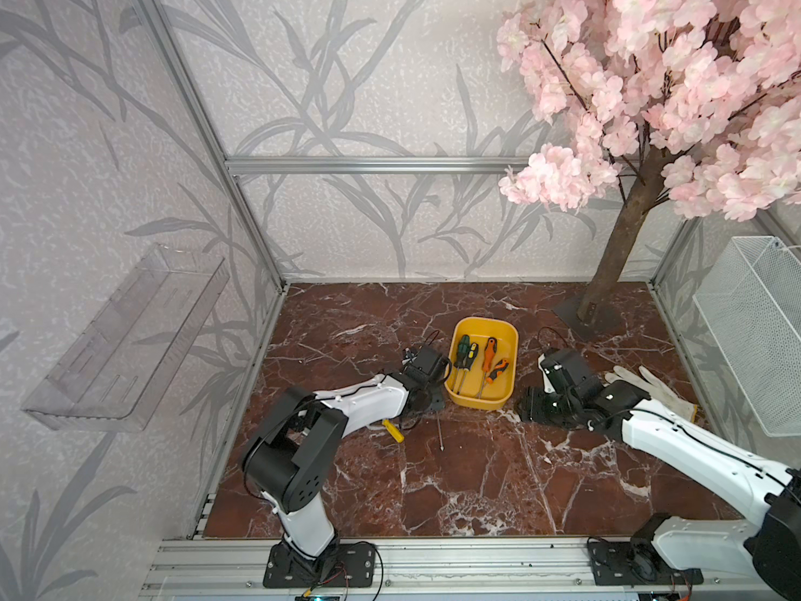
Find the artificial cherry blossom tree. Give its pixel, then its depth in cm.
(742, 104), 56.5 cm
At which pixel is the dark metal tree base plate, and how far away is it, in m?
(612, 323), 1.126 m
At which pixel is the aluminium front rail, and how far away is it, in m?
(178, 564), 0.763 m
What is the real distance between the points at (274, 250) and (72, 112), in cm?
58.9
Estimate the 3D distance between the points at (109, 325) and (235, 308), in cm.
37.9
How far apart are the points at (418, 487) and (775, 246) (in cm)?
86.9
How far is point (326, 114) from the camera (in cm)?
89.1
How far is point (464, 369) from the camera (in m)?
1.020
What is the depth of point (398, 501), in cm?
82.8
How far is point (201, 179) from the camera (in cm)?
90.3
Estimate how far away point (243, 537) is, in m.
0.780
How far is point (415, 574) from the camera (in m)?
0.741
